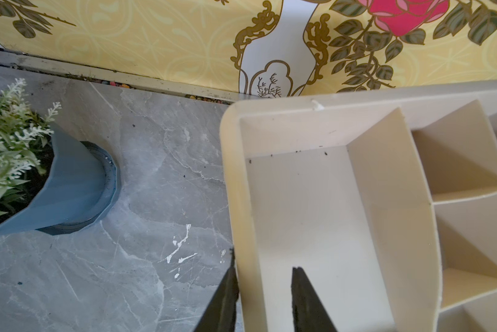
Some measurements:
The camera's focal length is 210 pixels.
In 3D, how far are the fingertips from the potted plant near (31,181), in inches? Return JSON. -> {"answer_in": 10.0}
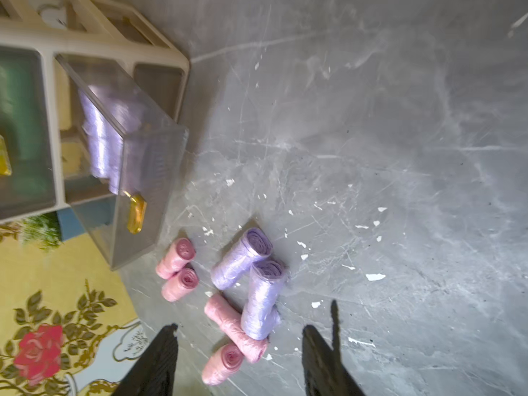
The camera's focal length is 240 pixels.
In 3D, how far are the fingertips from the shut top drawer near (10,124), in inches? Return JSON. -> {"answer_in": 11.1}
